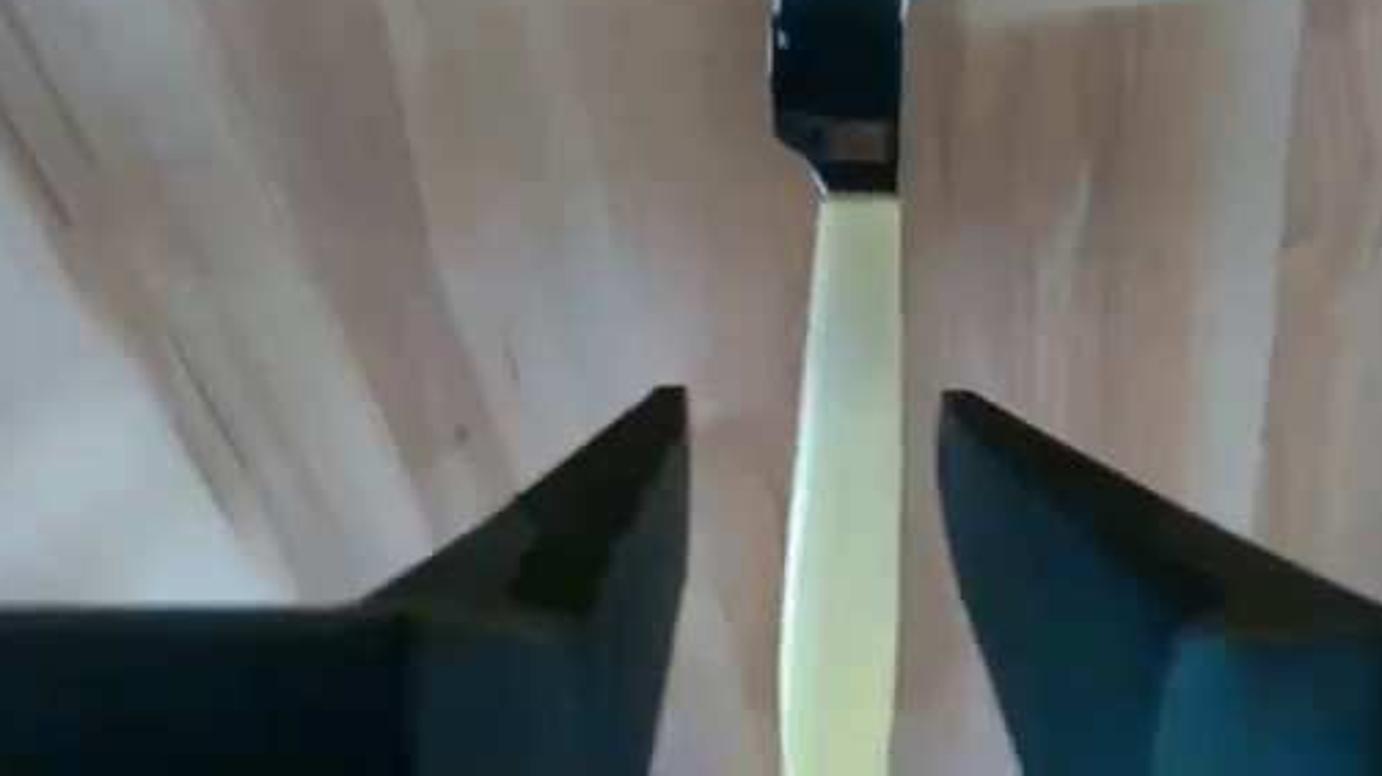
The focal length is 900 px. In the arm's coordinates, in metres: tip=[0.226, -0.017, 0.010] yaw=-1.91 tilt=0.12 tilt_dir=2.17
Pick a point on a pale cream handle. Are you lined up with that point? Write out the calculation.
Pale cream handle: at (843, 419)
Where the gripper would land: (822, 406)
Error right in the image ≈ 0.003 m
Error up in the image ≈ -0.001 m
Image right, in the arm's axes = (cos(yaw), sin(yaw)) = (cos(-1.91), sin(-1.91)) = (-0.333, -0.943)
Image up, in the arm's axes = (-sin(yaw), cos(yaw)) = (0.943, -0.333)
Move = error right × image right + error up × image up = 0.003 × (-0.333, -0.943) + (-0.001) × (0.943, -0.333) = (-0.002, -0.002) m
Goal = tip + move = (0.226, -0.017) + (-0.002, -0.002) = (0.224, -0.019) m
Distance to move = √((-0.002)² + (-0.002)²) = 0.003 m
Lined up (within 0.02 m)? 0.003 < 0.02, so yes
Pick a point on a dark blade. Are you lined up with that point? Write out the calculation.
Dark blade: at (841, 34)
Where the gripper would land: (822, 406)
Error right in the image ≈ 0.000 m
Error up in the image ≈ 0.046 m
Image right, in the arm's axes = (cos(yaw), sin(yaw)) = (cos(-1.91), sin(-1.91)) = (-0.333, -0.943)
Image up, in the arm's axes = (-sin(yaw), cos(yaw)) = (0.943, -0.333)
Move = error right × image right + error up × image up = 0.000 × (-0.333, -0.943) + 0.046 × (0.943, -0.333) = (0.043, -0.015) m
Goal = tip + move = (0.226, -0.017) + (0.043, -0.015) = (0.269, -0.032) m
Distance to move = √(0.043² + (-0.015)²) = 0.046 m
Lined up (within 0.02 m)? 0.046 ≥ 0.02, so no
